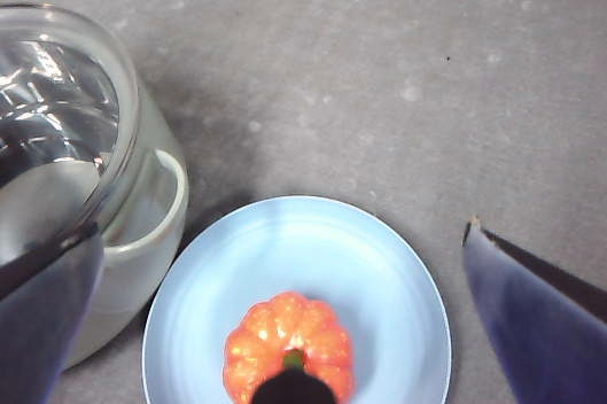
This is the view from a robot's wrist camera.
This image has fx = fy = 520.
(1) Are my finger tips less than 60 centimeters off from the lid? Write 1 for yes and 0 for no.
Solution: 1
(2) Are my finger tips less than 10 centimeters off from the blue plate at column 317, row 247? Write 1 for yes and 0 for no.
Solution: 0
